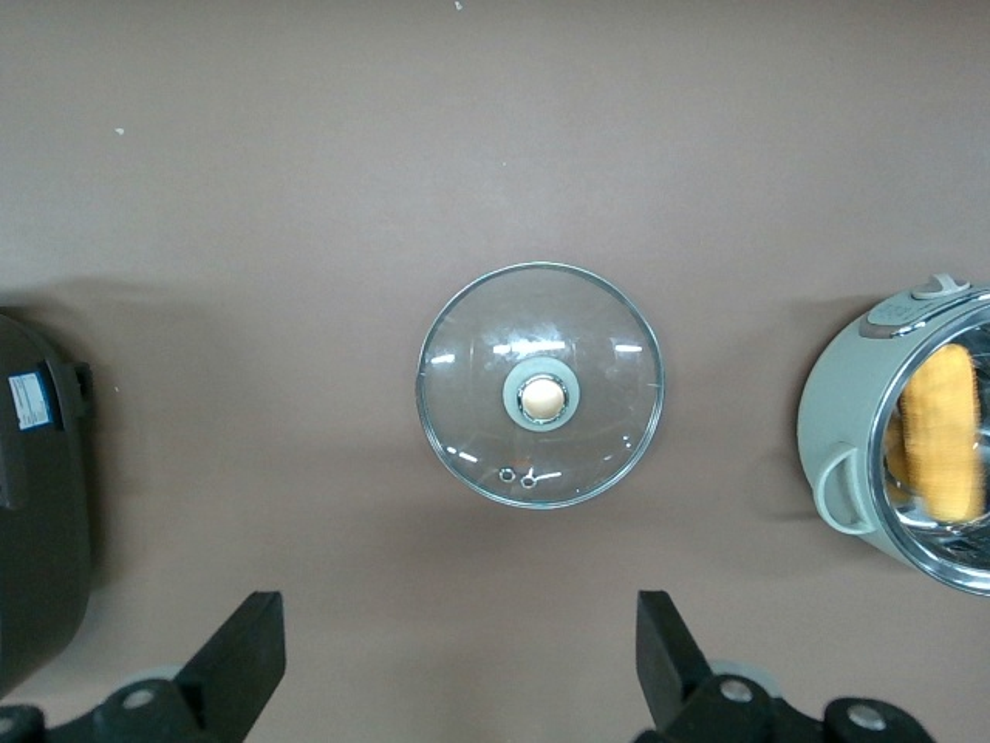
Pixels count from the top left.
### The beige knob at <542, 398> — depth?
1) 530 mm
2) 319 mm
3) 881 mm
1

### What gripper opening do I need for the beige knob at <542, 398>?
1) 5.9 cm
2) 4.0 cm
2

